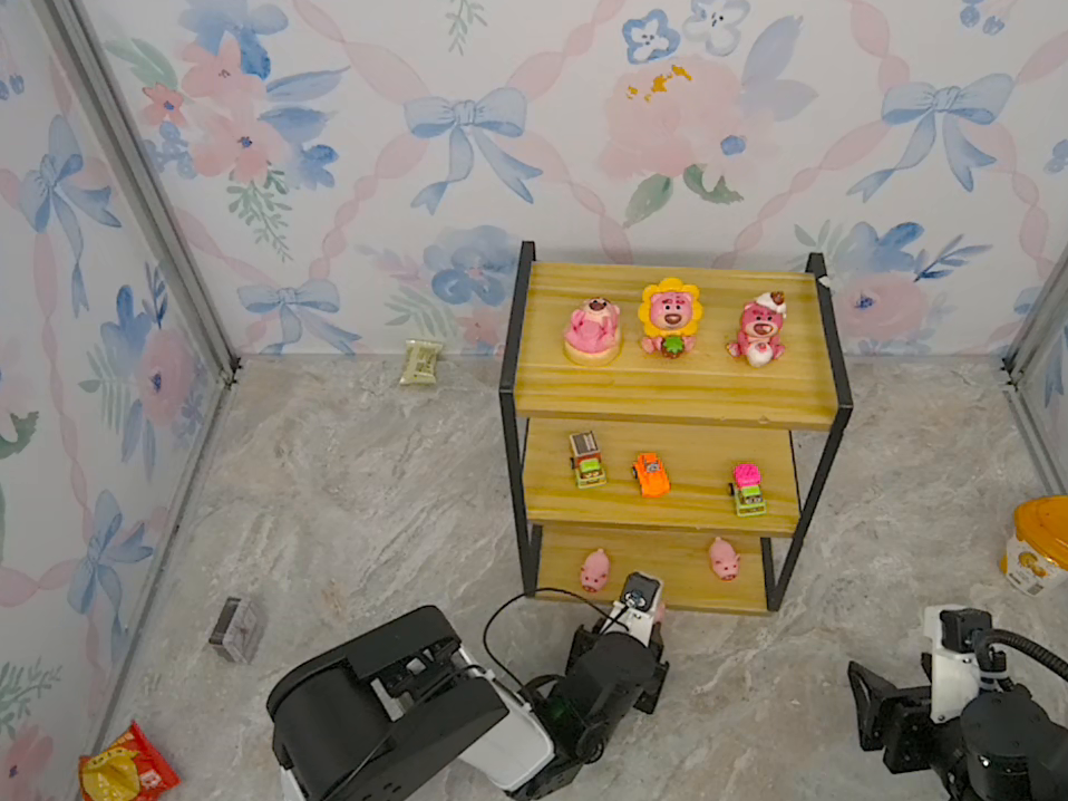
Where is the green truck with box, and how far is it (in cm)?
(584, 449), 85.5 cm
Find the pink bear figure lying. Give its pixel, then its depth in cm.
(759, 330), 71.6 cm
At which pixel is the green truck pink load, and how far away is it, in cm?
(748, 486), 83.7 cm
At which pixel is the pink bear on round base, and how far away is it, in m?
(595, 335), 0.728 m
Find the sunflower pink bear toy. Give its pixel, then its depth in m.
(670, 310), 0.721 m
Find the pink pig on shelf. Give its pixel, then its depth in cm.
(725, 563), 97.6 cm
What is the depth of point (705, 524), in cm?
84.4
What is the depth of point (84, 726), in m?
0.941
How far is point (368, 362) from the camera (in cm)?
123.2
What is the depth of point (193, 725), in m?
0.893
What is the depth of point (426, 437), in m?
1.140
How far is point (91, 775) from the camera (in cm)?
82.9
